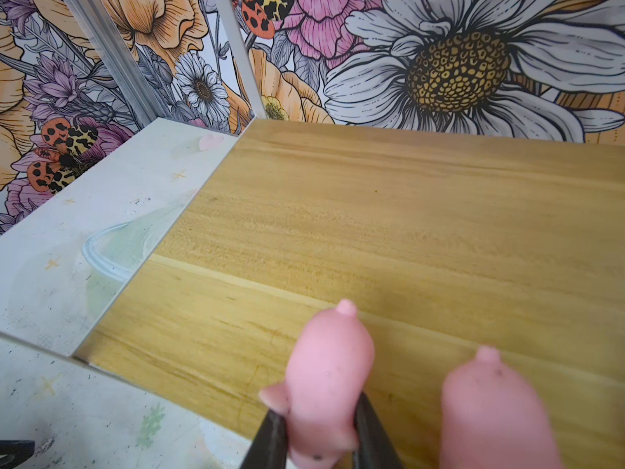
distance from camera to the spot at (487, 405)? roughly 77 millimeters
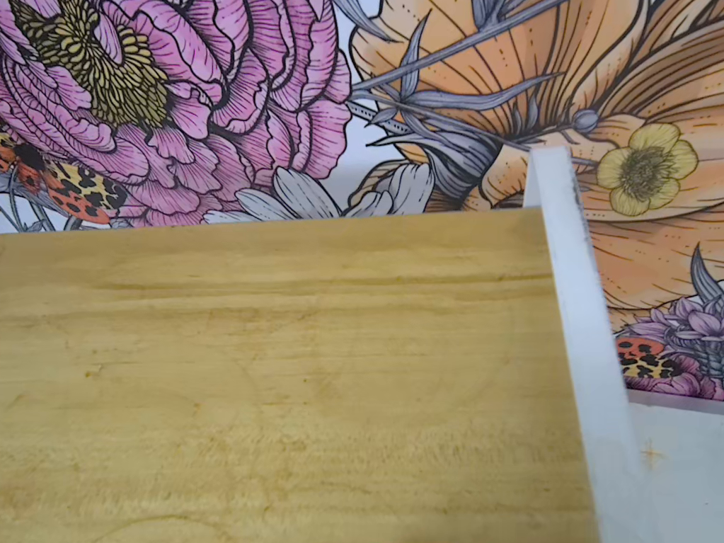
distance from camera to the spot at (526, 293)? roughly 157 millimeters
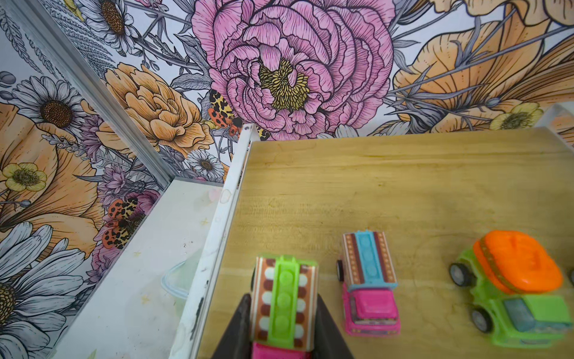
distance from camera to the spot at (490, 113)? roughly 315 millimeters
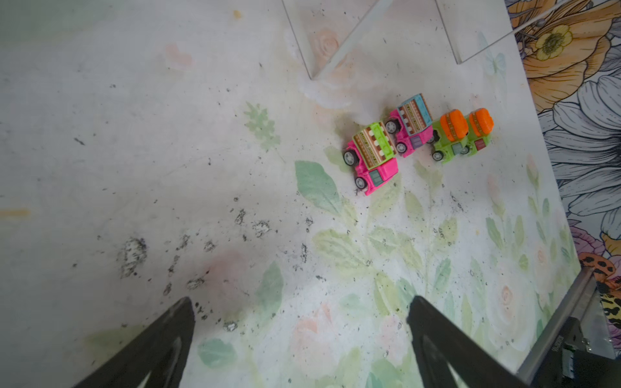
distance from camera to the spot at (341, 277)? roughly 172 millimeters
